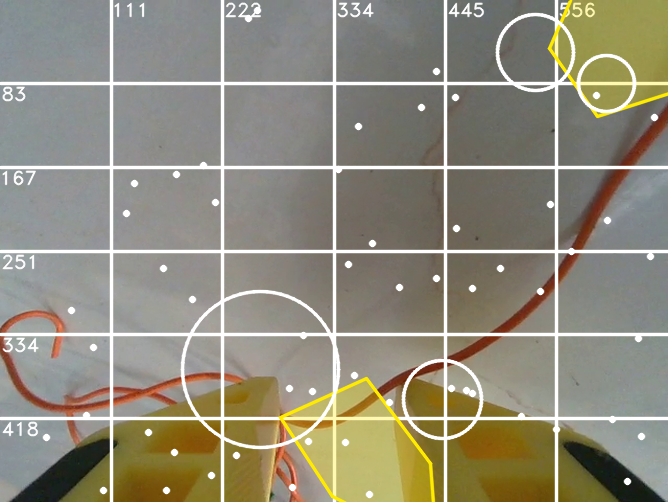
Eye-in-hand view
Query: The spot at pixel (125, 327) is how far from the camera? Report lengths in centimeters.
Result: 12.3 centimeters
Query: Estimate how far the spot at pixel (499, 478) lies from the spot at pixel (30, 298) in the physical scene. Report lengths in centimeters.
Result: 14.0 centimeters
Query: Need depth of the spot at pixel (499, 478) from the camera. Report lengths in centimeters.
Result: 5.9 centimeters
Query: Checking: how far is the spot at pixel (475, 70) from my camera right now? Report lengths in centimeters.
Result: 6.5 centimeters
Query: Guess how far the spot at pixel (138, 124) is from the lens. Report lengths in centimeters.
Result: 8.5 centimeters
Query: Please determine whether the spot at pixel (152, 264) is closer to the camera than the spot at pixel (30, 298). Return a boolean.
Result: true
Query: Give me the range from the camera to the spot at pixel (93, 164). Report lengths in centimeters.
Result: 9.4 centimeters
